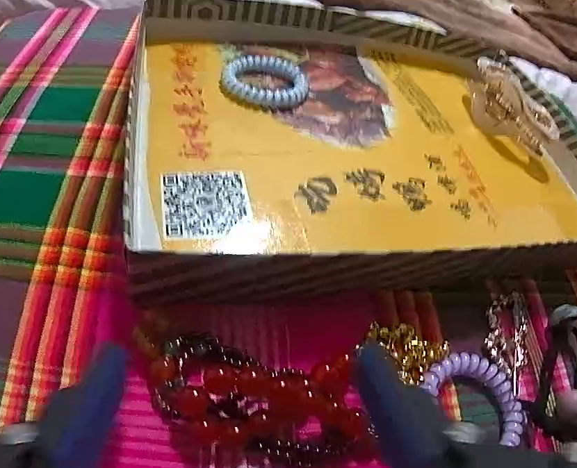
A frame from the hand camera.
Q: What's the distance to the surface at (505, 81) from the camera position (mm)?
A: 277 millimeters
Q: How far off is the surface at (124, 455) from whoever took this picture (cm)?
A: 11.5 centimeters
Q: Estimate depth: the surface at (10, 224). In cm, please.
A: 15.7 centimeters
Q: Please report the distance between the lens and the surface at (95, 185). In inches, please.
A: 7.2 inches
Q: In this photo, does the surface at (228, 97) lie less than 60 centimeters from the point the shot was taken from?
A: Yes
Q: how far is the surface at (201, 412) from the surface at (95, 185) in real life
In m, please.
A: 0.117 meters
